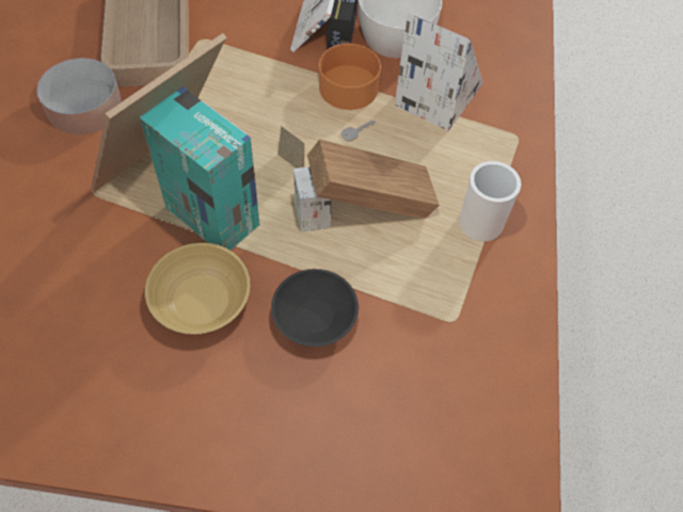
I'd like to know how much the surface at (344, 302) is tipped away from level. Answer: 41 degrees
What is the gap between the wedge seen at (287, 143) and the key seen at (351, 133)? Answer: 7.3 cm
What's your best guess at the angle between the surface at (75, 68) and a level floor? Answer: 89 degrees
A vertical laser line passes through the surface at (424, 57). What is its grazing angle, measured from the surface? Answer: 0 degrees
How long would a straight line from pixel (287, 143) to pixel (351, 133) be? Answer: 10.0 cm
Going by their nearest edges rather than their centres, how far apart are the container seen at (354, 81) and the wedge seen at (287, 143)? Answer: 10.7 cm
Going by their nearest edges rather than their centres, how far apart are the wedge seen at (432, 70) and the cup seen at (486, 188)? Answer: 12.7 cm
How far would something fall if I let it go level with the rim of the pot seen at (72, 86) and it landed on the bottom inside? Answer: 3.8 cm
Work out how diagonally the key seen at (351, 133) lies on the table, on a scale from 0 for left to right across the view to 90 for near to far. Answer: 34 degrees
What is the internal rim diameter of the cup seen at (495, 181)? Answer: 5.2 cm
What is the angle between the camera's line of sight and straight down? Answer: 32 degrees
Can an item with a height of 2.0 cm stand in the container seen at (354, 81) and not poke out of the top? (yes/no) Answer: Yes
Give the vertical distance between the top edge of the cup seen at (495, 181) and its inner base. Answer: 7.9 cm
